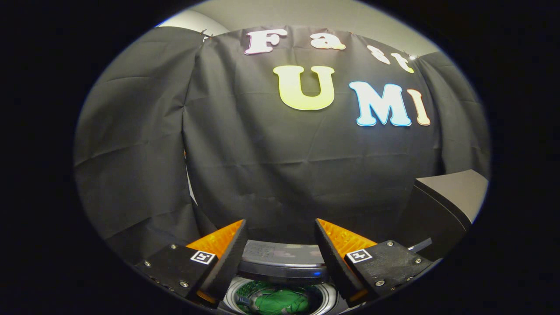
Find the real distance, not the image one, between the point at (182, 240) and the point at (277, 138). I need it in mm.
726
Find the real distance, not the image one, between the point at (356, 198) and the point at (219, 79). I need it in mm.
1037
Find the real distance, not the image one, between the point at (333, 187) and the point at (267, 134). I need it in mm.
444
What's the distance to the point at (267, 134) from the camera position (mm)?
650
From the camera, how far is the point at (196, 89) (mm)?
539
i need the depth for the point at (356, 198)
I need it in mm.
690
Find the distance between the point at (333, 187) and the camera. I need it in mm.
690
